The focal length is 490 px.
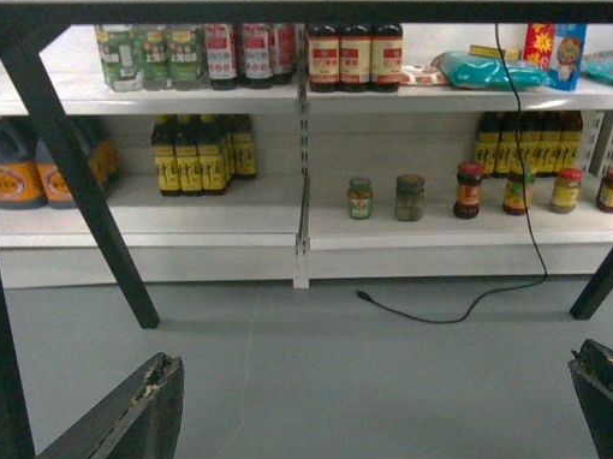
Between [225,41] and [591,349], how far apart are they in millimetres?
1122

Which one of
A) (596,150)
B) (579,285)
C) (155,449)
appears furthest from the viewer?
(596,150)

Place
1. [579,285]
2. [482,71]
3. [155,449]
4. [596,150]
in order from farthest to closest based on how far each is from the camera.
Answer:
[596,150] > [579,285] > [482,71] > [155,449]

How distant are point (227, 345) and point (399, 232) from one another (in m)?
0.486

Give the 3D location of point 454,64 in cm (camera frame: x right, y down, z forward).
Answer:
(33.9, -37.9, 111.1)

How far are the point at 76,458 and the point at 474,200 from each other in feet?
4.035

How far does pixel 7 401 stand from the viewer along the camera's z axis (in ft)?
1.785

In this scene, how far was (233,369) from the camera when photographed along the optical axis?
1.007 m

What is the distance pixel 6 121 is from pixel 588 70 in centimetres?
147.5

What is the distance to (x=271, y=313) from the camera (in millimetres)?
1175

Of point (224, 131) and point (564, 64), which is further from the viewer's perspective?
point (224, 131)

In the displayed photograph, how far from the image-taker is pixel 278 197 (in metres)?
1.370

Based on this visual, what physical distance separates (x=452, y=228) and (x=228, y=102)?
608 millimetres

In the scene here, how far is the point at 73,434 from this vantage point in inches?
2.97

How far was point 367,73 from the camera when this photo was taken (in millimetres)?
1077

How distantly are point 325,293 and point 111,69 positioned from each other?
2.364ft

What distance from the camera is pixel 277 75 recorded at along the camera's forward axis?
3.865 feet

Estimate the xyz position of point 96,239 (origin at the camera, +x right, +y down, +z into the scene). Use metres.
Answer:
(-0.390, 0.020, 0.918)

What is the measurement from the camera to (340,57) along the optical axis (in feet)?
3.504

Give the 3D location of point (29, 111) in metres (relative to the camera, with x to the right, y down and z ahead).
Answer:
(-0.406, -0.173, 0.737)

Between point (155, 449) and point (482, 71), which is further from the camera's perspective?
point (482, 71)

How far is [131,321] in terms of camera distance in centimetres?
115.9

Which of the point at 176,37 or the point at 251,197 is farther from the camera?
the point at 251,197
